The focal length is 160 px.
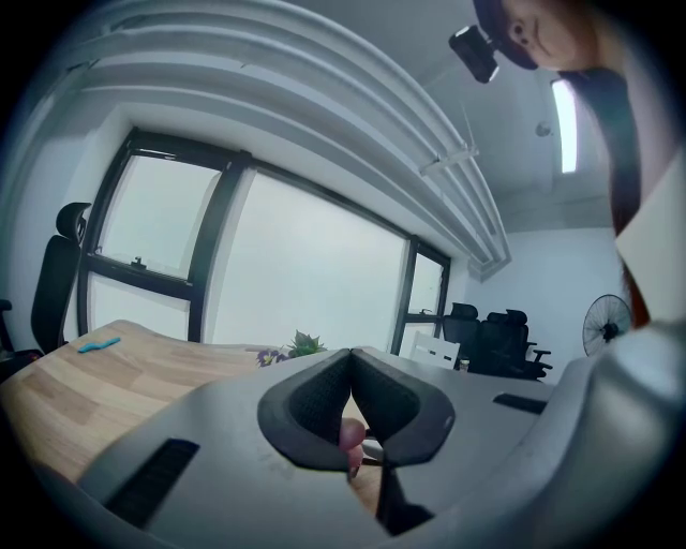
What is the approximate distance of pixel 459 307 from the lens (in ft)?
4.953

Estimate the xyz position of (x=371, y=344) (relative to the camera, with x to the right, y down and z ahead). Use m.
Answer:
(0.264, 0.709, 1.494)

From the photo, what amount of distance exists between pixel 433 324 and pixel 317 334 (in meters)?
1.687

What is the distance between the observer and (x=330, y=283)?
4.117ft

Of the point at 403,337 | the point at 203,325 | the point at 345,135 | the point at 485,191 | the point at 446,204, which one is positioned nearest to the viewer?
the point at 203,325

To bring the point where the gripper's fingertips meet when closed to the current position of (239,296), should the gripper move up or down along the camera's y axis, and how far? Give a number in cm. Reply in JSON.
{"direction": "down", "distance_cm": 10.2}

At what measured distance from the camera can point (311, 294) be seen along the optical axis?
1.180 meters

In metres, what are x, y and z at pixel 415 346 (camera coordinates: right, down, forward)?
(0.577, 0.608, 1.188)

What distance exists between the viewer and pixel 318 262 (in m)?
1.201

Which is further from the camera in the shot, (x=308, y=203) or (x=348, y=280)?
(x=348, y=280)

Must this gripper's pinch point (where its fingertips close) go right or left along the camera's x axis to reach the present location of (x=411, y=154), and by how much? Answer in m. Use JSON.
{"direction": "right", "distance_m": 0.426}

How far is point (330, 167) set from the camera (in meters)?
0.898

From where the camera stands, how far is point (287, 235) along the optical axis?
42.34 inches

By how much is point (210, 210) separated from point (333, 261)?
899 mm

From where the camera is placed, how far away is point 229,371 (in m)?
0.426

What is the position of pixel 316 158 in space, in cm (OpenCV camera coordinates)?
(-16.2, -67.0, 82.5)

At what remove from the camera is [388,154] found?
37.73 inches

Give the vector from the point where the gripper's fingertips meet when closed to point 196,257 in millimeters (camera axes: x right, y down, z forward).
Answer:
(-819, -133, 595)

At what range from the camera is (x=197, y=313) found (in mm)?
706

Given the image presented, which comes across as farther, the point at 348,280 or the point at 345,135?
the point at 348,280

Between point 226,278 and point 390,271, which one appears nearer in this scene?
point 226,278

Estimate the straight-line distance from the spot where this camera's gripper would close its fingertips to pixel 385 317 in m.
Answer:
1.570

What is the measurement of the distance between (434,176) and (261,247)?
1.326 metres

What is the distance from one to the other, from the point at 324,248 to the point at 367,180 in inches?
22.58

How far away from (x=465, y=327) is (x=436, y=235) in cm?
104.5

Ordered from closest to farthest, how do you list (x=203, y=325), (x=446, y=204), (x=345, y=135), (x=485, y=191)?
(x=203, y=325) → (x=345, y=135) → (x=485, y=191) → (x=446, y=204)

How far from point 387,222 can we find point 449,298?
1.457 meters
